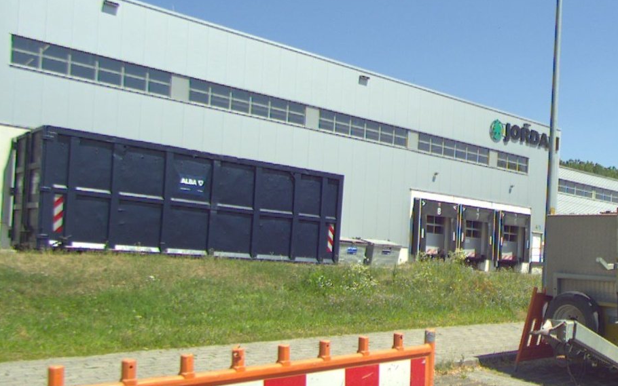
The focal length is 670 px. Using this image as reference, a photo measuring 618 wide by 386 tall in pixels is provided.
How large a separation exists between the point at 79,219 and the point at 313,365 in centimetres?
846

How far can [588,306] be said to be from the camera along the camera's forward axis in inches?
282

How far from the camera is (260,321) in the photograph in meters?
10.4

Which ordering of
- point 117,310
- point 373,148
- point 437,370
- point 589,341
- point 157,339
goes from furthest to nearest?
point 373,148, point 117,310, point 157,339, point 437,370, point 589,341

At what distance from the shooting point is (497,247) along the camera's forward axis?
45.5 metres

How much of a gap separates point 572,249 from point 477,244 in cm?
3861

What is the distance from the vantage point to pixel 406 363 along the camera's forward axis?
7743 mm

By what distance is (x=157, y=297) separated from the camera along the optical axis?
11672 mm

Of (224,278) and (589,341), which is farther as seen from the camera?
(224,278)

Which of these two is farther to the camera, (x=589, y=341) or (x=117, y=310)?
(x=117, y=310)

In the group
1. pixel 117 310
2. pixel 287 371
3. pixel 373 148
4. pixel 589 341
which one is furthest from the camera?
pixel 373 148

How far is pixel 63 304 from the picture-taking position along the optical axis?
35.6 ft

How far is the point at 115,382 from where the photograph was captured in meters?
6.64

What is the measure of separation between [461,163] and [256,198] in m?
30.3

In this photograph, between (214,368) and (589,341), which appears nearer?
(589,341)

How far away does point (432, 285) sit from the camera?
14.5m

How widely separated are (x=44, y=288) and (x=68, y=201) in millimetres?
3458

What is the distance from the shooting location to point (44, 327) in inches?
383

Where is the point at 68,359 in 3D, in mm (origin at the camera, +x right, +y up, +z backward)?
(-2622, -1794, -7966)

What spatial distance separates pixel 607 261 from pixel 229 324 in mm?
5762

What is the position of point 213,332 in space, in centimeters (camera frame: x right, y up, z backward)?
(-127, -184, -948)

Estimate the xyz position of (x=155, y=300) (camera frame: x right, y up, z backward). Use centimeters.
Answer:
(-240, -168, -1126)

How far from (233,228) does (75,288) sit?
16.8 ft
